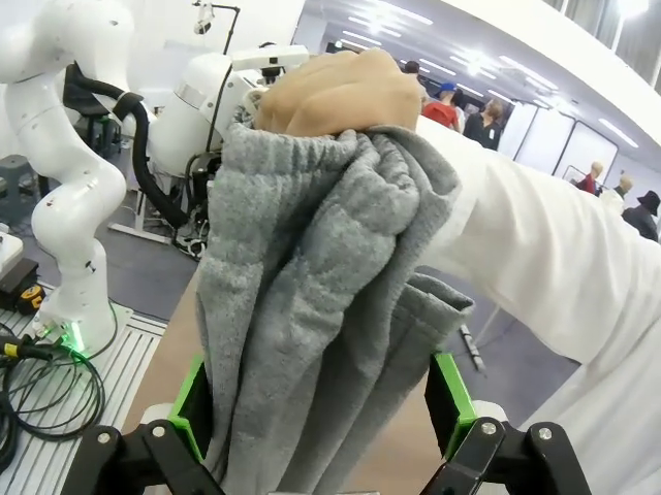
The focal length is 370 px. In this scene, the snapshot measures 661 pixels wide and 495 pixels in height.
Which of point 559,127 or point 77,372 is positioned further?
point 559,127

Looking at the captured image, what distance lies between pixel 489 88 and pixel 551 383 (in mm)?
5765

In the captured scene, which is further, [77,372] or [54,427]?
[77,372]

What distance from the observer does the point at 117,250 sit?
7.212 ft

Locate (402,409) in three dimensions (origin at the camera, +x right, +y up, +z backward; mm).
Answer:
(143, -303, -699)

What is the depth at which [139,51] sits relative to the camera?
3.135 m

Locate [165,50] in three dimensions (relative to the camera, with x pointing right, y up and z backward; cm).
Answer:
(-170.1, 215.7, -317.3)

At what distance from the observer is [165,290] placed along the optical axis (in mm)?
2049

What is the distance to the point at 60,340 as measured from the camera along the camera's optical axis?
64.4 centimetres

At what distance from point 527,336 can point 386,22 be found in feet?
17.285

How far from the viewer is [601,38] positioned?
313.7 centimetres

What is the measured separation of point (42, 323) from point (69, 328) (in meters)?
0.090

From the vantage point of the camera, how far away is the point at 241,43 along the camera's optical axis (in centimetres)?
337.7

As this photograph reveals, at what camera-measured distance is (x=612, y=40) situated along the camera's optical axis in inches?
122.47

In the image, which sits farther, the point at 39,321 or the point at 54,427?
the point at 39,321

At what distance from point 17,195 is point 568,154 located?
6123mm

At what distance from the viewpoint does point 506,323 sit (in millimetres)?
2926
